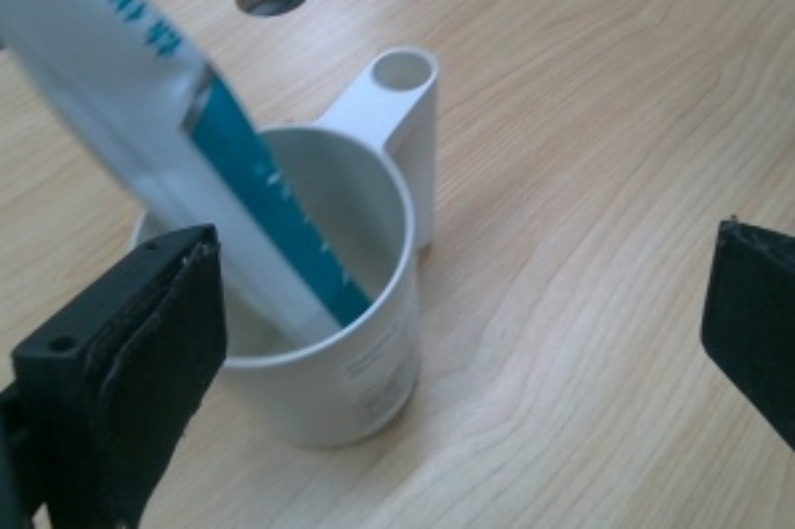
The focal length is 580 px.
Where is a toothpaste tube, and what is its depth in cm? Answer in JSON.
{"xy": [136, 91], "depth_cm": 12.7}
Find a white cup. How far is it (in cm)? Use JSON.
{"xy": [328, 389], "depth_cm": 15.5}
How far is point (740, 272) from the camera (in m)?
0.087
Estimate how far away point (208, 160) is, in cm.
14.0
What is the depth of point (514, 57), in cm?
33.0
